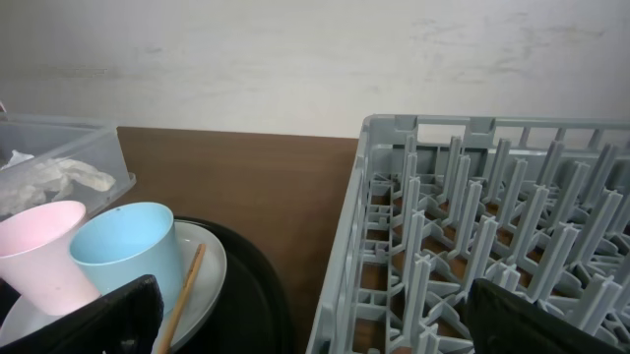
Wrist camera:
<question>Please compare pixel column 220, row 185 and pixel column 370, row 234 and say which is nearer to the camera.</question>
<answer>pixel column 370, row 234</answer>
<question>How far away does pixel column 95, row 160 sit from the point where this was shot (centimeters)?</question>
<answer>43.4</answer>
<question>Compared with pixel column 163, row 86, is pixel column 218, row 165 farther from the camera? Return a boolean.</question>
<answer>false</answer>
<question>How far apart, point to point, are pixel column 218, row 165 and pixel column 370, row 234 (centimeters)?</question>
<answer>31.5</answer>
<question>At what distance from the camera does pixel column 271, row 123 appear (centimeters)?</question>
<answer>65.8</answer>
